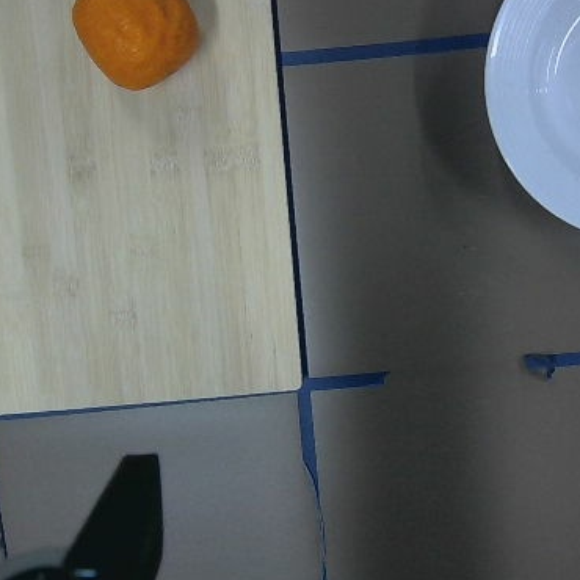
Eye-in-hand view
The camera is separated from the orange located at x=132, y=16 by 16.8 inches.
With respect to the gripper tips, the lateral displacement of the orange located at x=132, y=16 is 4.9 inches left.
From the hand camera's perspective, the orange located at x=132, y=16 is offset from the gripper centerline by 5.5 inches up.
